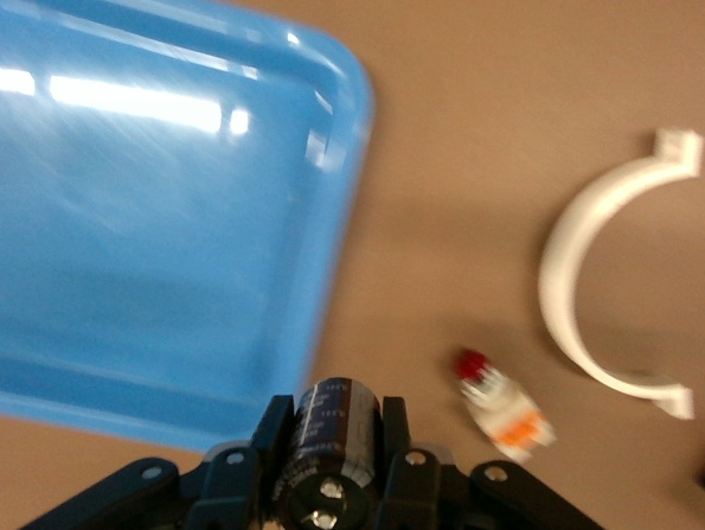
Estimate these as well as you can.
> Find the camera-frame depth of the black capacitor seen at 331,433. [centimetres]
Approx. 13.0 cm.
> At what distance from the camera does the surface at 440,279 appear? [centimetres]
Approx. 30.7 cm.
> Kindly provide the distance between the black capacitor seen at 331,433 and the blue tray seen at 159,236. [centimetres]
Approx. 21.1 cm.
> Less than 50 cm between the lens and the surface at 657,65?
Yes.
